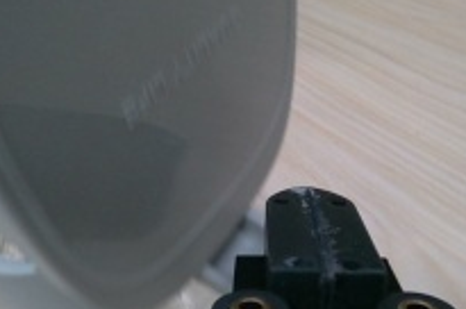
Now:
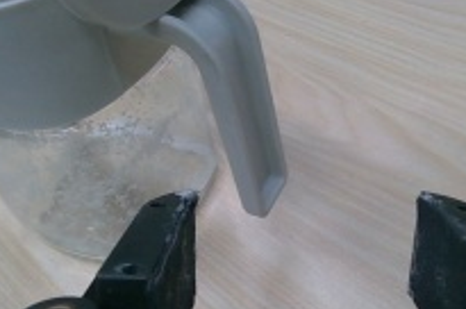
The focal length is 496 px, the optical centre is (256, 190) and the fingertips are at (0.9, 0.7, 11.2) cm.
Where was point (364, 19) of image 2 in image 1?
[417, 130]
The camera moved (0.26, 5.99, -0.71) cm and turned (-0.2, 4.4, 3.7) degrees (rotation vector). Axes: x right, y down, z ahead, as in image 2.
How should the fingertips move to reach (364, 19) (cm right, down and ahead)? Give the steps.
In image 1: (417, 130)
Lens distortion: small
Corrected for the turn = (417, 130) rotated by (0.2, -4.4, -3.7) degrees = (372, 121)
Parallax in y = 121 - 19 = 102 px
Pixels from centre = 121 - 190 = -69 px
Depth = (focal length * move down - pixels from centre * move ahead) / parallax = (496 * 5.99 - (-69) * (-0.71)) / 102 = (2971.04 - 48.99) / 102 = 2922.05 / 102 = 28.6 cm
Right of the camera = (x - centre x) * depth / focal length = (364 - 256) * 28.6 / 496 = 6.2 cm
Down from the camera = (y - centre y) * depth / focal length = (19 - 190) * 28.6 / 496 = -9.9 cm
Offset = (right, down, depth) - fingertips = (6.2, -9.9, 28.6) - (0.9, 0.7, 11.2) = (5.3, -10.6, 17.4) cm
Is that point where the fingertips would close? no
